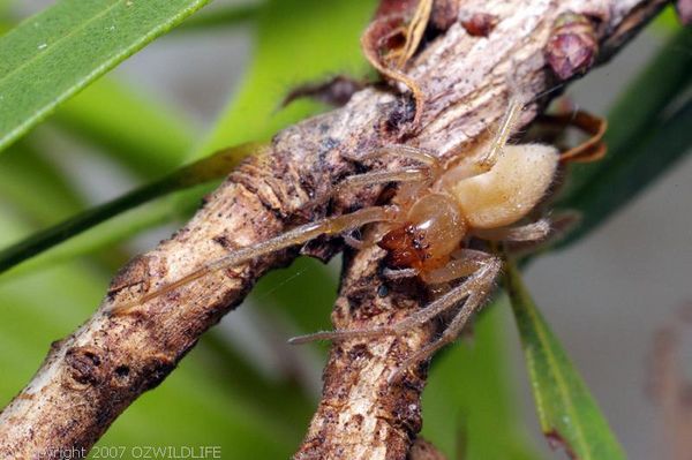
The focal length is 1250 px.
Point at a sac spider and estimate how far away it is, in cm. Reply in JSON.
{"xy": [433, 227], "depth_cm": 4.8}
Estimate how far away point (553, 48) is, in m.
0.047
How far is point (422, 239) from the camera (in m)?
0.047
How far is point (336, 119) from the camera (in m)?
0.046
